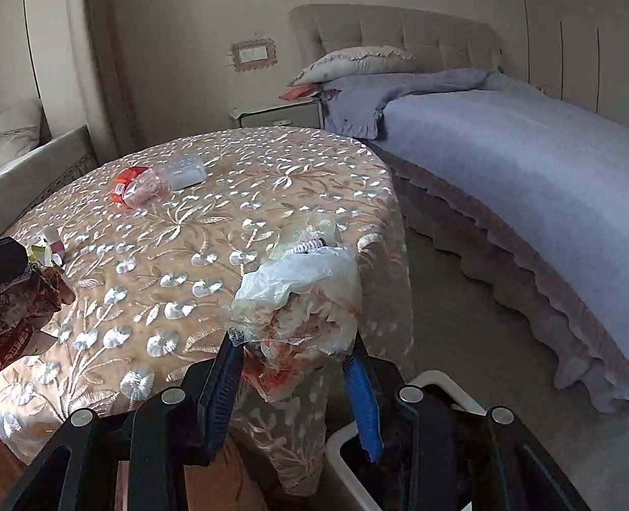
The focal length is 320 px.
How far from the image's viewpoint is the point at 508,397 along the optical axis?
613mm

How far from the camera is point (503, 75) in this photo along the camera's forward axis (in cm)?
183.5

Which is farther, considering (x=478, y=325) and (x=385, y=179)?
(x=478, y=325)

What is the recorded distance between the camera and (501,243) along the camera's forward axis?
0.750 meters

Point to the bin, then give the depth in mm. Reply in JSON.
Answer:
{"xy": [344, 457], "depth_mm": 345}

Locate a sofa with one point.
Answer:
[18, 171]

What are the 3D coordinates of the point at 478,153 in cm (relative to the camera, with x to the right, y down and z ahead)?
(45.8, -28.1, 75.6)

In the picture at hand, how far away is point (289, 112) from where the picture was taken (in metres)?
1.577

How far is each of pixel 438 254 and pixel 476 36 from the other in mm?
2189

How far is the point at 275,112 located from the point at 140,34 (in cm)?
98.1

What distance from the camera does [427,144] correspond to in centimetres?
95.5

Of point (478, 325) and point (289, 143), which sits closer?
point (289, 143)

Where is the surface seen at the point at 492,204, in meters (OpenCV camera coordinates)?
(0.489, -0.139, 0.752)

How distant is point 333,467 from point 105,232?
1.336ft

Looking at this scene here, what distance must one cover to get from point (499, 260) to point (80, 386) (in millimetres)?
951

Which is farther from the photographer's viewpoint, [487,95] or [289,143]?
[487,95]

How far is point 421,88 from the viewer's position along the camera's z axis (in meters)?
1.257

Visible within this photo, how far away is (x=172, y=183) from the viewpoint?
1.315 ft

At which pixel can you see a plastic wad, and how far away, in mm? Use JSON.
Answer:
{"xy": [304, 303], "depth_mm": 85}

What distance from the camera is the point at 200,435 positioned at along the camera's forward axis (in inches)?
2.51
